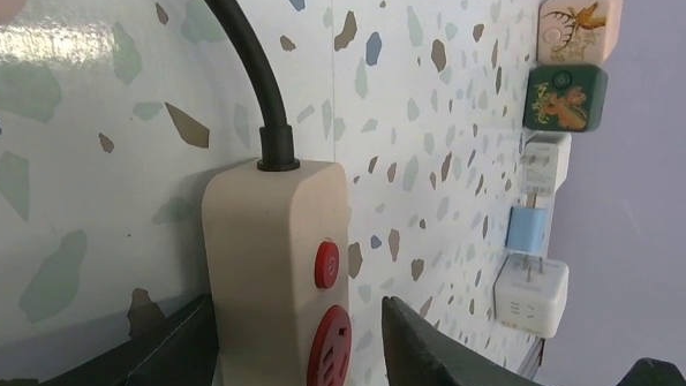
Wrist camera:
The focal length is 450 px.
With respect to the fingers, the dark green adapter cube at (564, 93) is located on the right.
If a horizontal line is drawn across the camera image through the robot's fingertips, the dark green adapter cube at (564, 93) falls above it.
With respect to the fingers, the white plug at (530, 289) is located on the right.
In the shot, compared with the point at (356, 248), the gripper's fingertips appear lower.
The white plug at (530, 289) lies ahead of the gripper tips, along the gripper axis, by 15.6 cm.
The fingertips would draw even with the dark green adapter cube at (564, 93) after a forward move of 26.6 cm.
